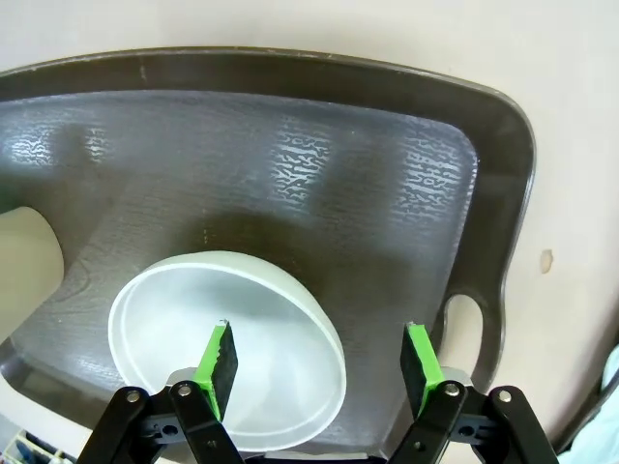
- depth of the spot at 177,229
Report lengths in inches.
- 7.1 in
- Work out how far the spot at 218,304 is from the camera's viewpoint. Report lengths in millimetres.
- 184 mm
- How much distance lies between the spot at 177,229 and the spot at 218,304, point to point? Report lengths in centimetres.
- 4.6 cm
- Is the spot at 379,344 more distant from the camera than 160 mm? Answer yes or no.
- yes
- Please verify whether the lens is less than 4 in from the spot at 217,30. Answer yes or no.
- no
